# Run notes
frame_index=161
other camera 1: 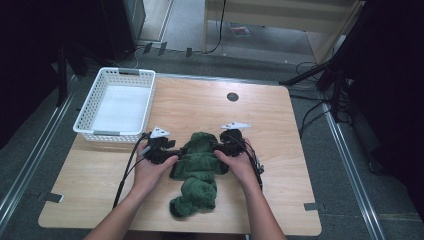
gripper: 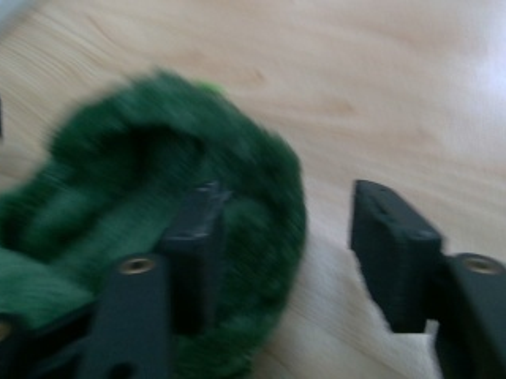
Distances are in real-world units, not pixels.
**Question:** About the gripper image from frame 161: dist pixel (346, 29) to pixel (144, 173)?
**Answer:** A string stretched from pixel (346, 29) to pixel (144, 173) would measure 0.136 m.

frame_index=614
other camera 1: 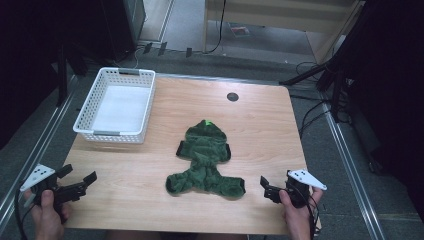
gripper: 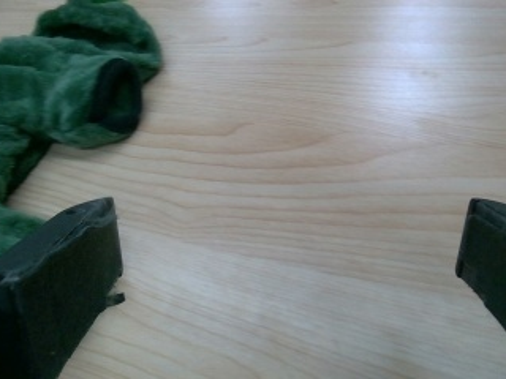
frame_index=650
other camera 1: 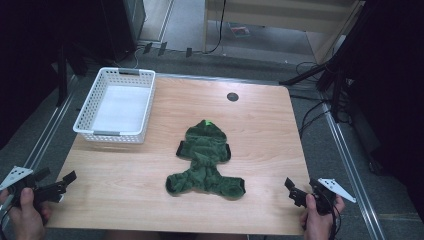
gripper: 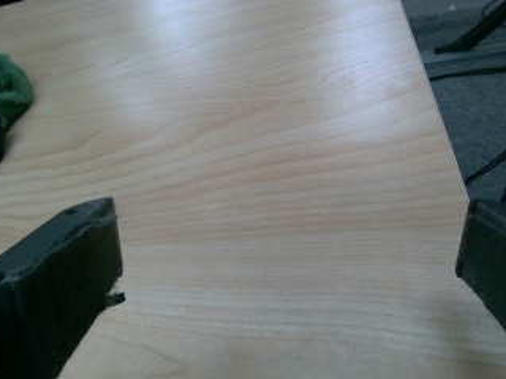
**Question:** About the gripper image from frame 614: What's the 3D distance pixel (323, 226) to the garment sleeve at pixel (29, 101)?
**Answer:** distance from pixel (323, 226) to the garment sleeve at pixel (29, 101) is roughly 0.186 m

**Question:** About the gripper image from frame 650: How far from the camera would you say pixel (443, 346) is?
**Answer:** In camera coordinates, pixel (443, 346) has a depth of 0.100 m.

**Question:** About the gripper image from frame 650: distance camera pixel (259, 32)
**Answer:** In camera coordinates, pixel (259, 32) has a depth of 0.256 m.

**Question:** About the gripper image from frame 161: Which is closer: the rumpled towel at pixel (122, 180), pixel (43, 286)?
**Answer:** Out of the rumpled towel at pixel (122, 180) and pixel (43, 286), closest to the camera is pixel (43, 286).

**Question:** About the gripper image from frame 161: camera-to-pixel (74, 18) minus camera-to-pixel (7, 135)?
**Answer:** Pixel (74, 18) sits deeper in the scene than pixel (7, 135), by 0.040 m.

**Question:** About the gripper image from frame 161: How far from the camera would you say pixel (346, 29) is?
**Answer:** Along the camera's viewing axis, pixel (346, 29) is 0.187 m out.

